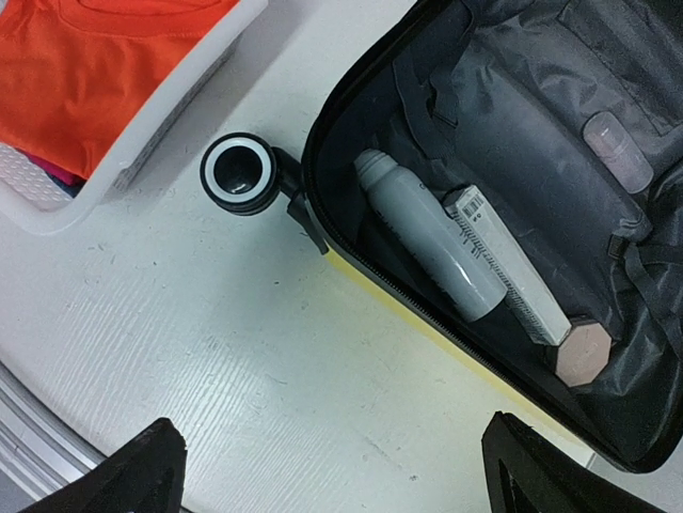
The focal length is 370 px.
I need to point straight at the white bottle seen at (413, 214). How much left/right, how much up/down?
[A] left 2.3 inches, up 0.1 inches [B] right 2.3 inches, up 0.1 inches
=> B
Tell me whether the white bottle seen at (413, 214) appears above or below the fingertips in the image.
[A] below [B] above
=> B
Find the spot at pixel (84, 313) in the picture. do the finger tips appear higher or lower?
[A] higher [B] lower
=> B
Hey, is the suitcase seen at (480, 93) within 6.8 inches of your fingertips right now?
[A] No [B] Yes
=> A
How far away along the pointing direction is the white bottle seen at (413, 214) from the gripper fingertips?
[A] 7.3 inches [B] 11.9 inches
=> A
